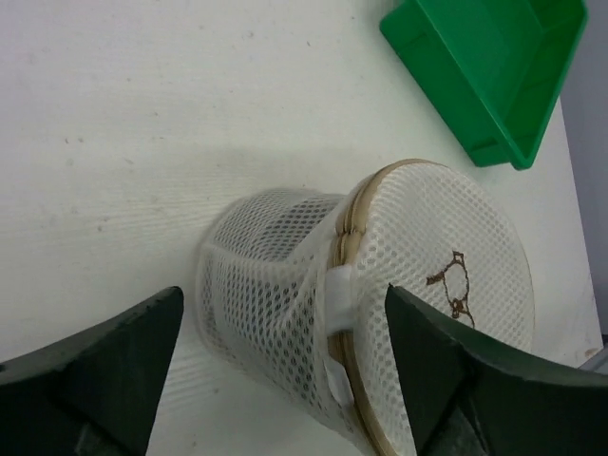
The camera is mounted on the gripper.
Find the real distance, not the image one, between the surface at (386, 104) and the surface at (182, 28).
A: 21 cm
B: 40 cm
A
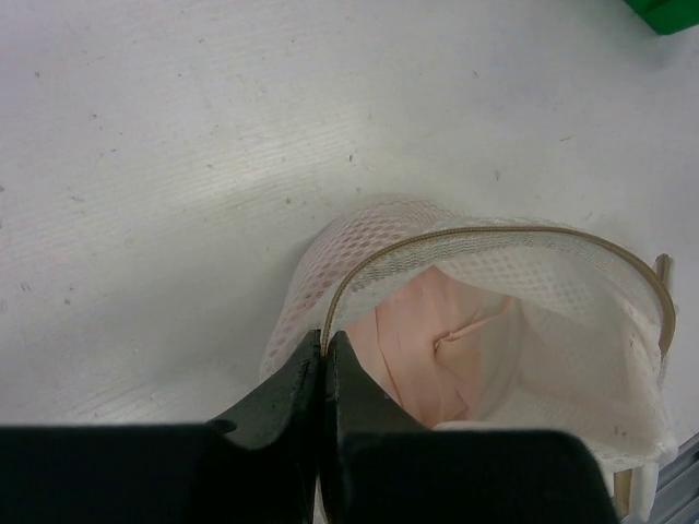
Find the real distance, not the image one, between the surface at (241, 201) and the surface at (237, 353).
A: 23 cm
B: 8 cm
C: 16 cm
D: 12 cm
B
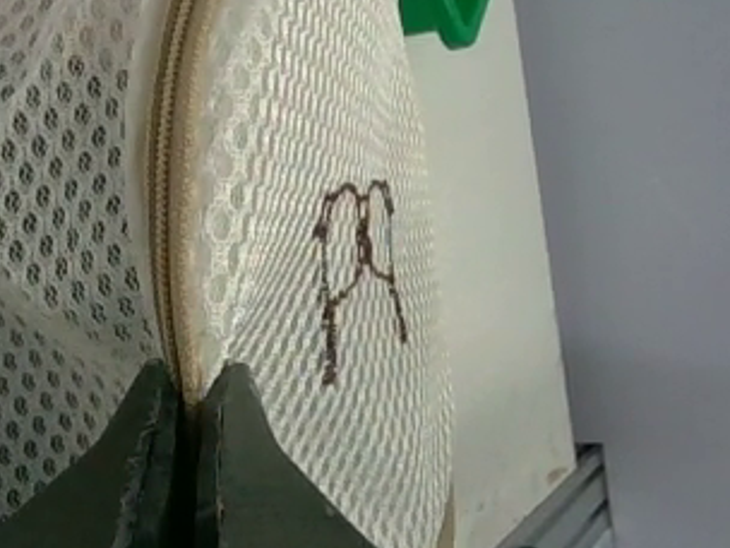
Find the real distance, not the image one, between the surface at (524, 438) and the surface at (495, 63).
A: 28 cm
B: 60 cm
A
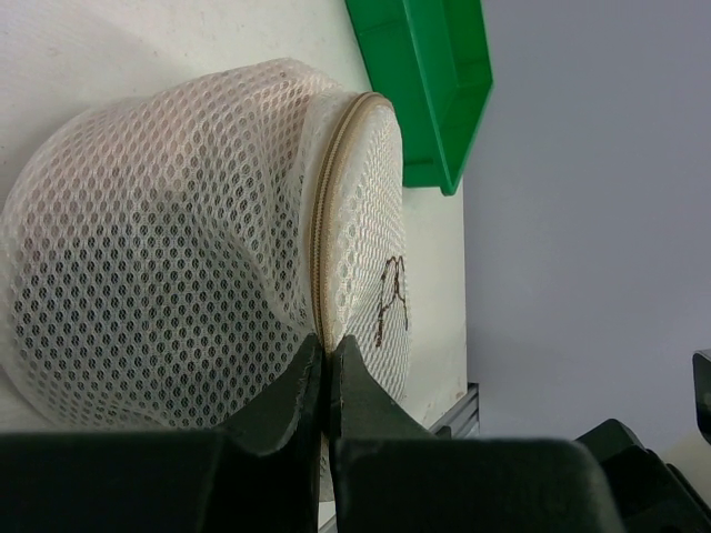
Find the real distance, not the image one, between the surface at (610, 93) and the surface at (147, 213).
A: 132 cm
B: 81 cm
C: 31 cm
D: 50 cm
B
